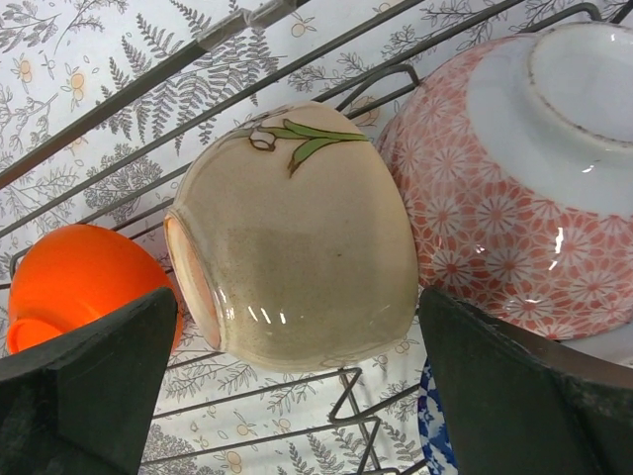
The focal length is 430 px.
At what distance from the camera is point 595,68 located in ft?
0.405

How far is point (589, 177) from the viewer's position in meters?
0.117

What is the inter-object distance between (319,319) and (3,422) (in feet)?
0.286

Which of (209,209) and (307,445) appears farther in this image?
(307,445)

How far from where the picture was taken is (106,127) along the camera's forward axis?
1.019ft

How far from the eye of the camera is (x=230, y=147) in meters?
0.141

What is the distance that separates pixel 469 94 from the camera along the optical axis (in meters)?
0.132

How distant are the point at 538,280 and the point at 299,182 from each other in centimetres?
7.8

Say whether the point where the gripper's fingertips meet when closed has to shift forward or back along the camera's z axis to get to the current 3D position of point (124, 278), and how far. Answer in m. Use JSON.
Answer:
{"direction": "forward", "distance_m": 0.090}

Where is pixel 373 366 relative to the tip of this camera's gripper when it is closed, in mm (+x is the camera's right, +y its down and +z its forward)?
(41, 58, 111)

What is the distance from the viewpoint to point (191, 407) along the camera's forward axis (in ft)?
1.009

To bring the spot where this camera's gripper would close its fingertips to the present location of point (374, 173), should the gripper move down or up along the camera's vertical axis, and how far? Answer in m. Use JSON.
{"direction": "up", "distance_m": 0.041}

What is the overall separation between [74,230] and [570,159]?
0.249m

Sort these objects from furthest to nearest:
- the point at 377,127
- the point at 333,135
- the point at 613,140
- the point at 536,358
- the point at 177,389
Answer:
1. the point at 177,389
2. the point at 377,127
3. the point at 333,135
4. the point at 613,140
5. the point at 536,358

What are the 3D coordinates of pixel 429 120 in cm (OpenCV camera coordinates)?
(3.6, -3.7, 13.8)

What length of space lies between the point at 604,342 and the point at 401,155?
0.089 m

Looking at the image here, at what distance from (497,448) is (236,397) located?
0.763 ft

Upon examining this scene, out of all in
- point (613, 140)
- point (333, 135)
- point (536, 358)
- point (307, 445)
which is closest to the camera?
point (536, 358)

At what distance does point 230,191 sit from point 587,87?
10.7cm

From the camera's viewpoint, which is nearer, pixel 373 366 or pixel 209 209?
pixel 209 209

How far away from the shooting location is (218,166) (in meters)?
0.139

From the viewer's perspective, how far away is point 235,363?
0.958 ft

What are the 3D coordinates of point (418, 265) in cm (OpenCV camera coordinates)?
(3.4, 0.9, 14.5)

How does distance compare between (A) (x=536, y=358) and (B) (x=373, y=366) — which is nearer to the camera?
(A) (x=536, y=358)

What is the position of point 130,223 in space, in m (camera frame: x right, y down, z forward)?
(-0.139, -0.011, 0.312)

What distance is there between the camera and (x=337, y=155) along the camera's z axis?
0.140 metres

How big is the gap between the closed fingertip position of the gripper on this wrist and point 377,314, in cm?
2.9
